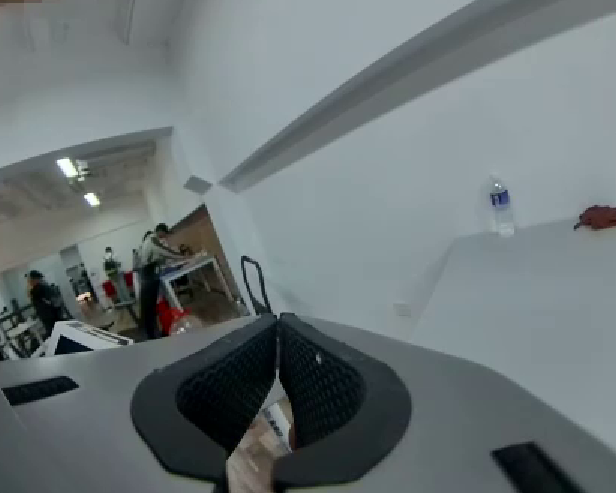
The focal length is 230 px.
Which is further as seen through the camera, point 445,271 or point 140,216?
point 140,216

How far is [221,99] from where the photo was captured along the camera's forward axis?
42.98 inches

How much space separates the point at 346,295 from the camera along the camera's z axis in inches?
53.11

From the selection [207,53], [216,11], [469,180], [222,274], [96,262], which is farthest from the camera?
[96,262]

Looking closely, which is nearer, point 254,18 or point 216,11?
point 254,18

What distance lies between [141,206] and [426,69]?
562.3 cm

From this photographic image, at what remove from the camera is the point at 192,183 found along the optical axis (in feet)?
5.135

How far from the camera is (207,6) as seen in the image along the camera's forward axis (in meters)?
0.795

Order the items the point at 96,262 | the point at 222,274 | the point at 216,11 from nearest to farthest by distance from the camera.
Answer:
the point at 216,11
the point at 222,274
the point at 96,262

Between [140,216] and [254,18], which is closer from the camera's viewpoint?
[254,18]

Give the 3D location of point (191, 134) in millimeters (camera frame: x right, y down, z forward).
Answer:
(-884, -846, 1440)

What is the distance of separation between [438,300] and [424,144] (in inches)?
19.48

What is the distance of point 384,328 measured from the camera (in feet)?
4.163

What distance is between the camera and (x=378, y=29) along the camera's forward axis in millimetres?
472

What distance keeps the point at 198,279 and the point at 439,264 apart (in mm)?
3782

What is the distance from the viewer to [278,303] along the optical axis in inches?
79.38

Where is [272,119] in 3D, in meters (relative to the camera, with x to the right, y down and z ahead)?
(-0.152, -0.574, 0.912)

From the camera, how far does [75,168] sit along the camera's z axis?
1.983 m

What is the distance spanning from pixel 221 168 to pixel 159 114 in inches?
26.47

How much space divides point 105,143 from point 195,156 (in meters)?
0.668

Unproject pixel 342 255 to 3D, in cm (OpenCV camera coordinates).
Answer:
(18.2, 4.9, 121.9)

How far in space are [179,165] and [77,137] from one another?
0.801 m

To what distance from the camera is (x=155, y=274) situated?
4.783 feet
